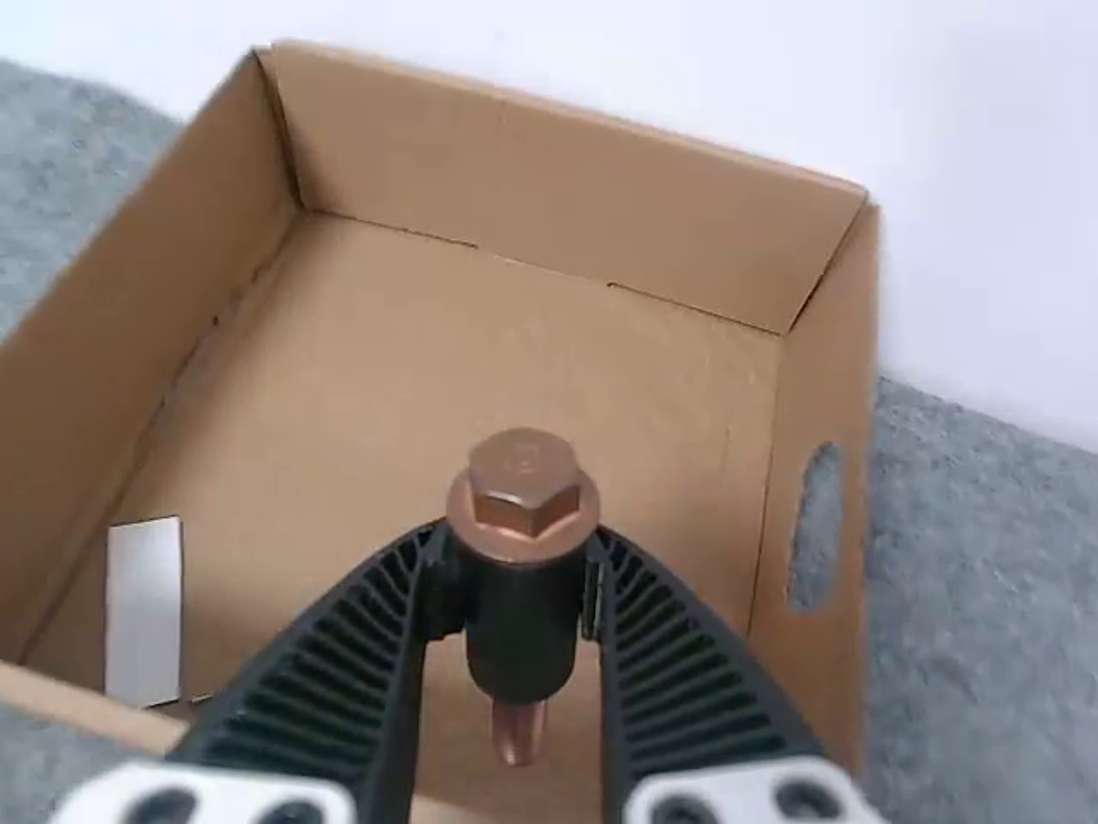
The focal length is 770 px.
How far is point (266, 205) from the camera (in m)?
0.27
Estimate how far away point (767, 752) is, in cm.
8.3
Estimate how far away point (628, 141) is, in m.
0.24
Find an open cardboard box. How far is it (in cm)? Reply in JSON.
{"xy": [446, 344], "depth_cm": 27.3}
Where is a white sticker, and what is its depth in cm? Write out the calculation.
Pixel: (144, 608)
Opposite edges: (106, 610), (180, 611)
Apparent size = √((180 − 106)² + (611 − 610)²) = 74 px
Real size ≈ 1.9 cm
Distance = focal length × real size ÷ apparent size = 770 × 1.9 ÷ 74 = 19.8 cm
